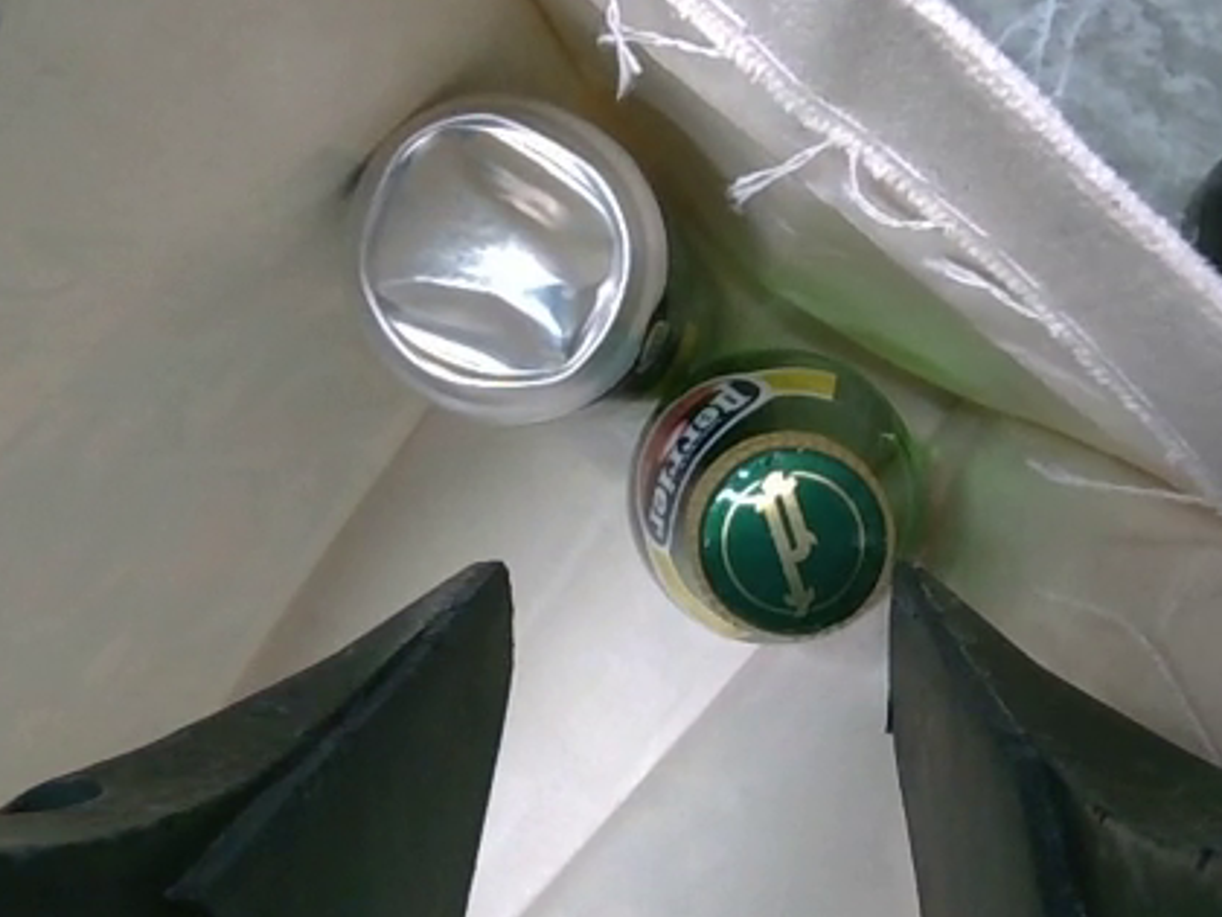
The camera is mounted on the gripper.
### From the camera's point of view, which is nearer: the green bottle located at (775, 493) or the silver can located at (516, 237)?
the green bottle

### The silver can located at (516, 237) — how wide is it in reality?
around 5.1 centimetres

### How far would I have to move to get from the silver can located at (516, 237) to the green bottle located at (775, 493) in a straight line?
around 7.0 centimetres

